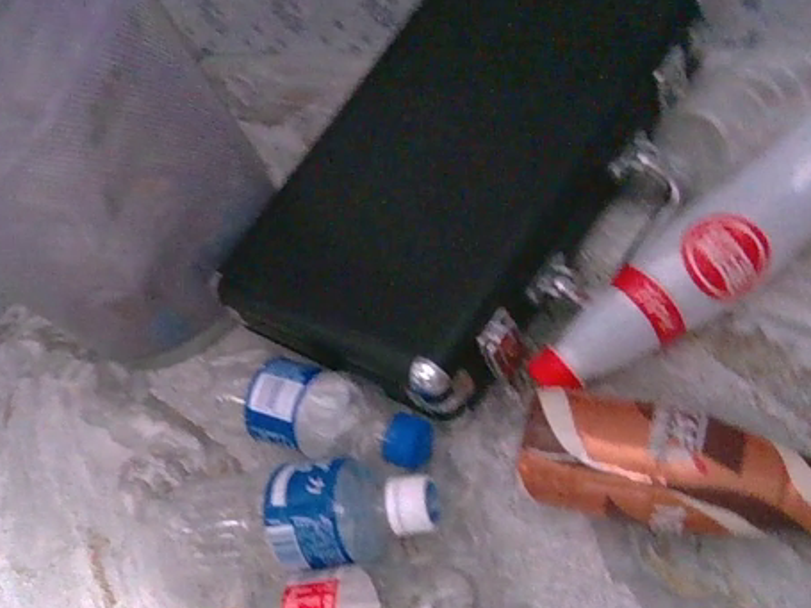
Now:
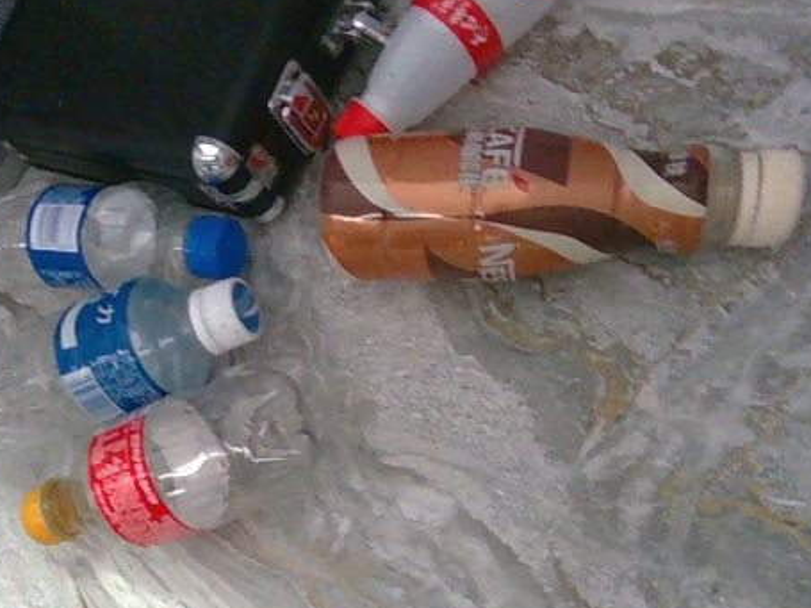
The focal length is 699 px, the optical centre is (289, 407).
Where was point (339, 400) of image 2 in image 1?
[498, 596]
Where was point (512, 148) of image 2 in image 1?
[695, 435]
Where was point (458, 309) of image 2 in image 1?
[619, 542]
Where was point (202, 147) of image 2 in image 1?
[421, 366]
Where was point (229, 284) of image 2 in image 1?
[423, 481]
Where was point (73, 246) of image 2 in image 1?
[288, 416]
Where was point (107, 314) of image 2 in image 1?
[317, 486]
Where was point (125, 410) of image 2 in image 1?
[312, 566]
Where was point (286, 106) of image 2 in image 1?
[491, 343]
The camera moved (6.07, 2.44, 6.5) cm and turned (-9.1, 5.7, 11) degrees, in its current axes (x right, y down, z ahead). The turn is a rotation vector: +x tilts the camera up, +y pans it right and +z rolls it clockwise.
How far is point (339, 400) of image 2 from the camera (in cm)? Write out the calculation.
Same point in image 1: (498, 596)
Lens distortion: small
Without the rotation = (498, 596) rotated by (9.1, -5.7, -11) degrees = (440, 444)
Parallax in x = 440 - 339 = 101 px
Pixels from centre = 440 - 289 = 151 px
Depth = (focal length · move right - pixels from centre · move ahead) / parallax = (699 · 6.07 - 151 · 6.5) / 101 = (4242.93 - 981.5) / 101 = 3261.43 / 101 = 32.3 cm
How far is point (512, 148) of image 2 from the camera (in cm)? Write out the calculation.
Same point in image 1: (695, 435)
Lens distortion: small
Without the rotation = (695, 435) rotated by (9.1, -5.7, -11) degrees = (600, 257)
Parallax in y = 257 - 148 = 109 px
Pixels from centre = 257 - 407 = -150 px
Depth = (focal length · move down - pixels from centre · move ahead) / parallax = (699 · 2.44 - (-150) · 6.5) / 109 = (1705.56 - (-975)) / 109 = 2680.56 / 109 = 24.6 cm
